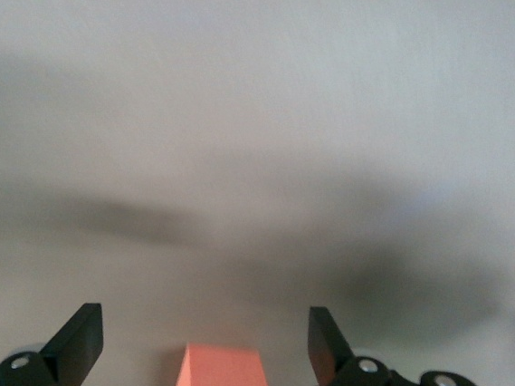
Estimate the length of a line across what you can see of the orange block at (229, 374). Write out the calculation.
Physical size ≈ 6.7 cm
Edges: (179, 374), (263, 374)
Apparent size = 263 - 179 = 84 px
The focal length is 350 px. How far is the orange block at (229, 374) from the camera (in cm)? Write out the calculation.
Depth = focal length * physical size / apparent size = 350 * 6.7 / 84 = 27.9 cm
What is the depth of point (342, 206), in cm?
26.2
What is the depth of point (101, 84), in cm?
21.4
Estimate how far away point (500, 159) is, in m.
0.26
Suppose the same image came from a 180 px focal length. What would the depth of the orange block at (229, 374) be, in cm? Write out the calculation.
Depth = focal length * physical size / apparent size = 180 * 6.7 / 84 = 14.4 cm
